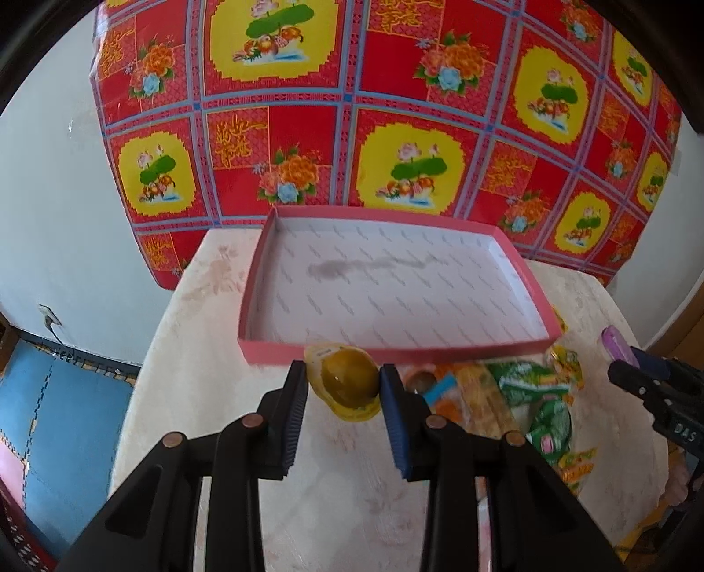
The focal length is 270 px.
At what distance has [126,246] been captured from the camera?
312 mm

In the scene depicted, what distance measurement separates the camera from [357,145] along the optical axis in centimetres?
23.3

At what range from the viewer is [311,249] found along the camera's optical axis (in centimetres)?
27.5

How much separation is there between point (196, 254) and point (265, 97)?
179mm

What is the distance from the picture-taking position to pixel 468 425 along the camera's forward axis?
5.54 inches

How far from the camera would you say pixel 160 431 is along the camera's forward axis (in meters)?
0.137

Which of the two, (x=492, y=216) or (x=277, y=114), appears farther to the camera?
(x=492, y=216)

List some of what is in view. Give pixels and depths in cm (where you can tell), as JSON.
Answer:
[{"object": "jelly cup", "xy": [350, 383], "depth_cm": 11.1}, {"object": "desk", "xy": [185, 396], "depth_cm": 15.9}, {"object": "pink tray", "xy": [396, 348]}, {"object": "patterned red cloth", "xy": [396, 110], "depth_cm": 20.4}]

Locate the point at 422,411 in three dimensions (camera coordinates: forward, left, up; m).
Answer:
(0.085, -0.028, -0.039)

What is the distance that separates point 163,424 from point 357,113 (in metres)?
0.302

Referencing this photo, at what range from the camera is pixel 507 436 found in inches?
2.54

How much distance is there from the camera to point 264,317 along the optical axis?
21.4 cm

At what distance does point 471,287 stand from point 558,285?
172mm

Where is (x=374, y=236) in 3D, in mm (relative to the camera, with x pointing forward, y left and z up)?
(302, -39, 74)

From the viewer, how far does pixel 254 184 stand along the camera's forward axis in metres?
0.261

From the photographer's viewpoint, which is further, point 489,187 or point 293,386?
point 489,187

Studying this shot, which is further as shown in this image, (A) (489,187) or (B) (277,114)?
(A) (489,187)

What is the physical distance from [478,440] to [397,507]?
0.102 m
